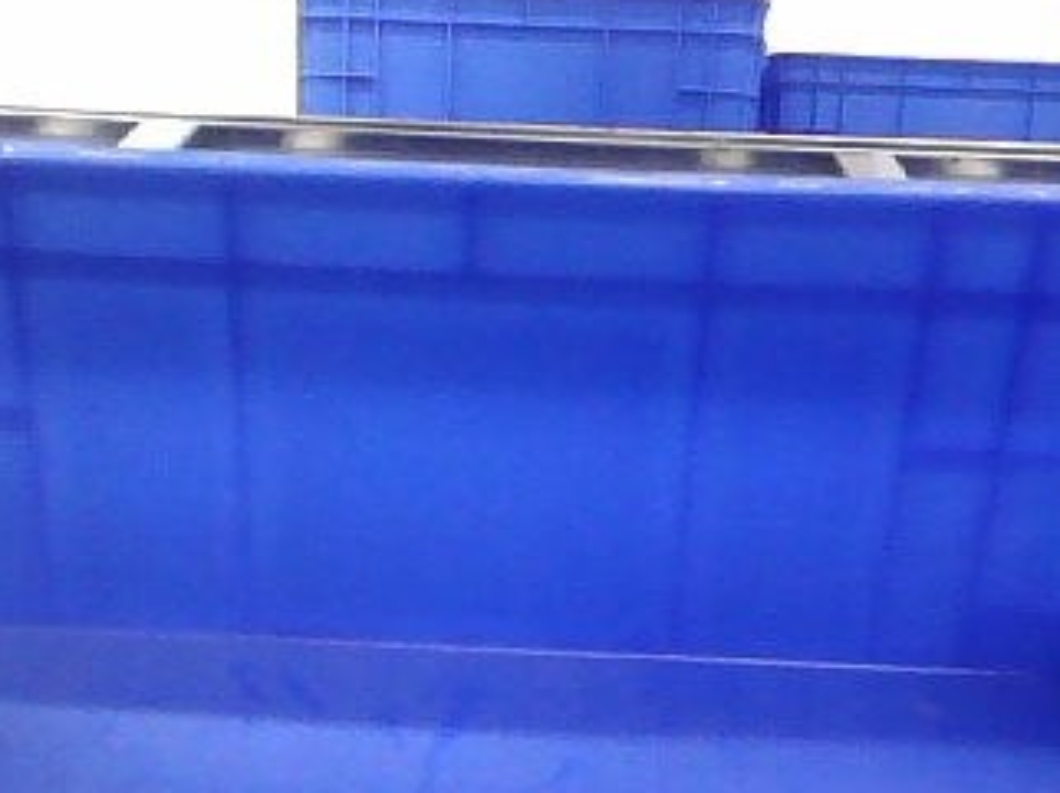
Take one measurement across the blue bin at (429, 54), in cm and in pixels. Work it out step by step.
Actual size: about 42.3 cm
Edges: (301, 47), (762, 67)
Apparent size = sqrt((762 - 301)^2 + (67 - 47)^2) = 461 px
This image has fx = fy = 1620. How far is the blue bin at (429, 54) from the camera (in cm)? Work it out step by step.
Depth = focal length * actual size / apparent size = 1620 * 42.3 / 461 = 148.6 cm
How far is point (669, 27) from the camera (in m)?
1.477
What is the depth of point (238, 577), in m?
0.518
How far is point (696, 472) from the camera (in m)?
0.500
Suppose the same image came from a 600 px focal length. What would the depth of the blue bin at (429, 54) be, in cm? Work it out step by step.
Depth = focal length * actual size / apparent size = 600 * 42.3 / 461 = 55.1 cm
